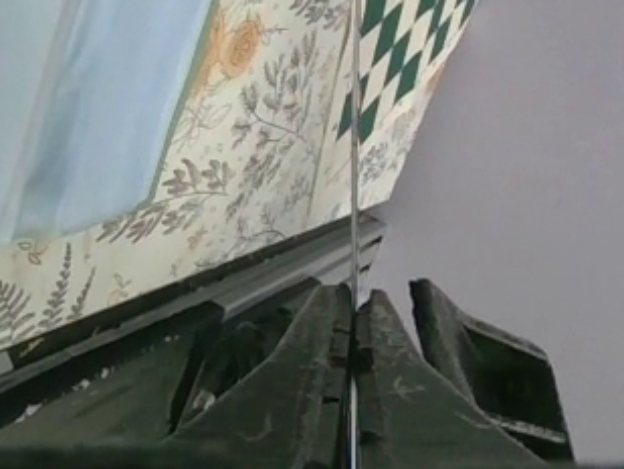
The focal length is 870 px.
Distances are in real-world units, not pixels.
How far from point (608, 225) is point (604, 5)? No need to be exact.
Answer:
199 millimetres
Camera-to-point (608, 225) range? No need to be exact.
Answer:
779 millimetres
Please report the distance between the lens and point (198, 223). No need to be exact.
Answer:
407 millimetres
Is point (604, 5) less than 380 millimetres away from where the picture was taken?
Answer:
No
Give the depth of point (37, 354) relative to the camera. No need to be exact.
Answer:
323 millimetres
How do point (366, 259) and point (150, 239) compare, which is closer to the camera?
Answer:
Point (150, 239)
